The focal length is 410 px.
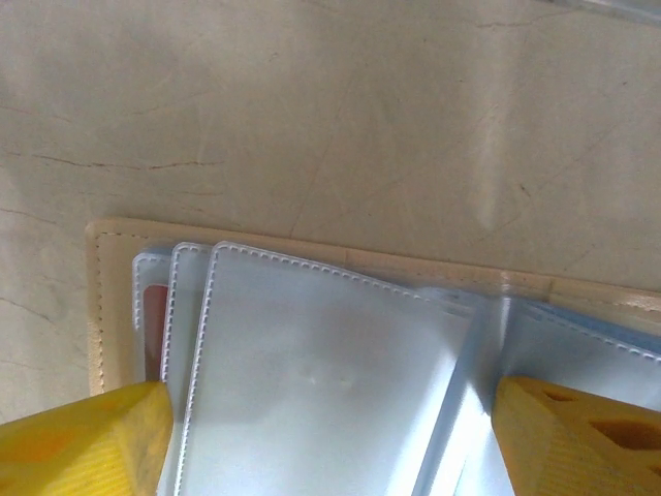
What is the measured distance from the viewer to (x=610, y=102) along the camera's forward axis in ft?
0.245

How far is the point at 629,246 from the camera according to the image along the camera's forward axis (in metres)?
0.082

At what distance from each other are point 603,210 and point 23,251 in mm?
132

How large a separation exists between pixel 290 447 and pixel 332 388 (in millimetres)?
20

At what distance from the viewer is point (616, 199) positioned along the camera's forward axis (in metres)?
0.080

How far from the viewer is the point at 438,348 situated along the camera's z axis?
0.088 metres

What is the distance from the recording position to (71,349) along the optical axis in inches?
4.18

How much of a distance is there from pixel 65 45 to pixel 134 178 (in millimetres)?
29

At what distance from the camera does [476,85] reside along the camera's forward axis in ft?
0.251

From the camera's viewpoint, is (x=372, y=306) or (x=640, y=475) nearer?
(x=640, y=475)

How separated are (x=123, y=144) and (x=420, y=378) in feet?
0.272

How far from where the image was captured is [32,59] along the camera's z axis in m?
0.084

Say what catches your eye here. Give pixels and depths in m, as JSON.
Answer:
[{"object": "reddish card", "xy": [154, 314], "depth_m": 0.096}, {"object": "card holder", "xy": [331, 361], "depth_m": 0.090}]

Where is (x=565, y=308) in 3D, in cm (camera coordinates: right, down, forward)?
(5.2, 1.3, 8.7)

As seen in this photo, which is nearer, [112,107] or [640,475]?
[640,475]

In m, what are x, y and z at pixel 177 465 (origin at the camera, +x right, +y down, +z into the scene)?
(-0.038, 0.055, 0.102)

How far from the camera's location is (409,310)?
86 mm
